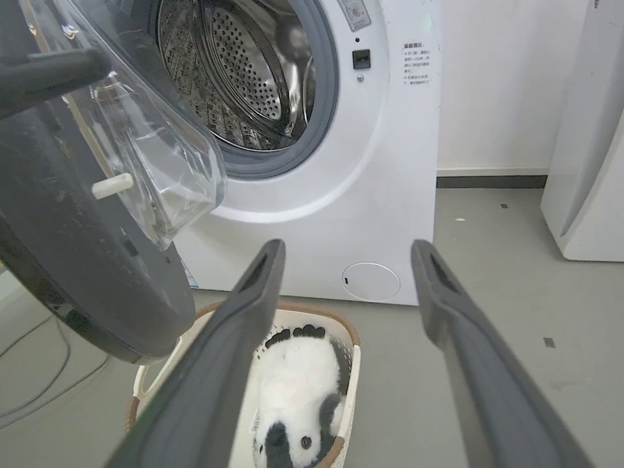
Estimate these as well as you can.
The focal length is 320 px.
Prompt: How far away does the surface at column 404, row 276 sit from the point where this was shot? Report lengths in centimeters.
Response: 58.5 centimeters.

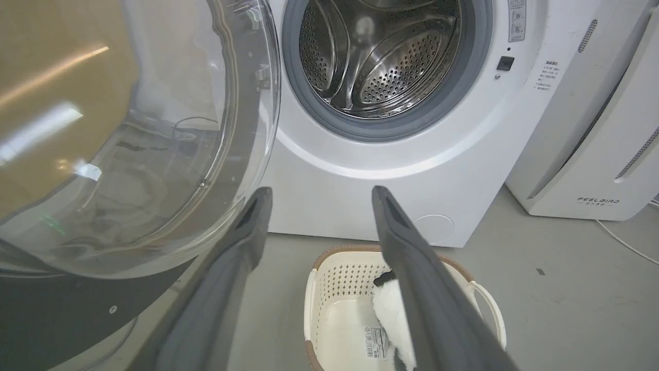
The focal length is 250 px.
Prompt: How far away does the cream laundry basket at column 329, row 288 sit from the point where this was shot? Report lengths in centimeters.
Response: 53.1 centimeters.

